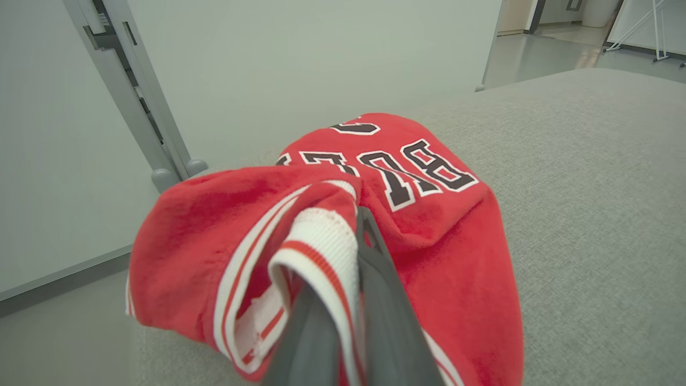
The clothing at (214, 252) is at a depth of 0.108 metres.
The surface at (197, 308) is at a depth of 0.109 metres.
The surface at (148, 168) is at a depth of 0.533 metres.
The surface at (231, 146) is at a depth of 0.594 metres.
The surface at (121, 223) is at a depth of 0.560 metres.
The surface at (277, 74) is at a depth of 0.563 metres.
